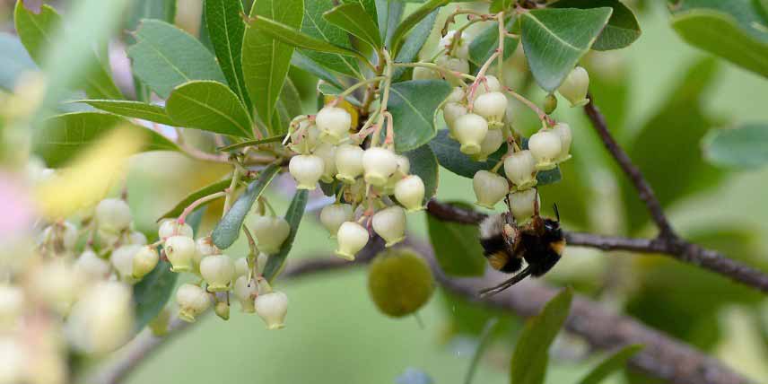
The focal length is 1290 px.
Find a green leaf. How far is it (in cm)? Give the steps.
Position in the image: (84, 134)
Edge pixels: (36, 137), (170, 141)
Size in the image = √((170 − 36)² + (141 − 137)²) = 134 px
Real size ≈ 2.6 cm
Distance from the camera = focal length × real size ÷ size in the image = 1290 × 2.6 ÷ 134 = 25.0 cm
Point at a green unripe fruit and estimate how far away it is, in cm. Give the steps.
Position in the image: (399, 282)
Edge pixels: (395, 248), (405, 315)
Size in the image = √((405 − 395)² + (315 − 248)²) = 68 px
Real size ≈ 1.6 cm
Distance from the camera = focal length × real size ÷ size in the image = 1290 × 1.6 ÷ 68 = 30.4 cm
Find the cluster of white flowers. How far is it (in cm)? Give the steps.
Position in the image: (355, 180)
Edge pixels: (300, 116), (402, 238)
Size in the image = √((402 − 300)² + (238 − 116)²) = 159 px
Real size ≈ 2.9 cm
Distance from the camera = focal length × real size ÷ size in the image = 1290 × 2.9 ÷ 159 = 23.5 cm
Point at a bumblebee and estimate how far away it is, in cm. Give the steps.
Position in the image: (520, 246)
Edge pixels: (485, 257), (562, 232)
Size in the image = √((562 − 485)² + (257 − 232)²) = 81 px
Real size ≈ 1.6 cm
Distance from the camera = focal length × real size ÷ size in the image = 1290 × 1.6 ÷ 81 = 25.5 cm
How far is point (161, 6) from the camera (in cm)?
30.5
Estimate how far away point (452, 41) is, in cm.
25.8
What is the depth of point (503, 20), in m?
0.253
